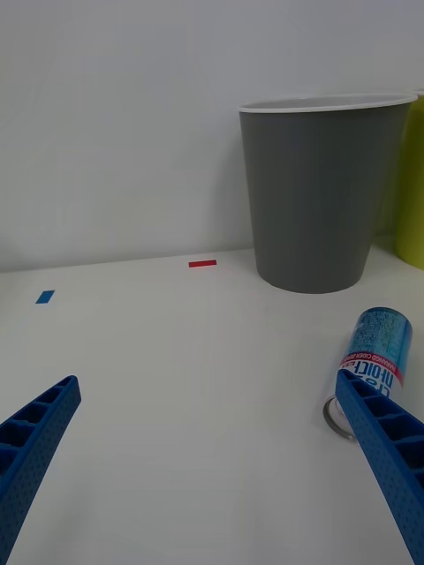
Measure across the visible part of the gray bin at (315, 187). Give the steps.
Physical size ~ 28.0 cm
Edge pixels: (327, 96), (342, 289)
Apparent size = sqrt((342 - 327)**2 + (289 - 96)**2) = 194 px
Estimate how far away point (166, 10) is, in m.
0.451
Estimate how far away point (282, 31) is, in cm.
46.9
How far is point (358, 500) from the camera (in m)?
0.232
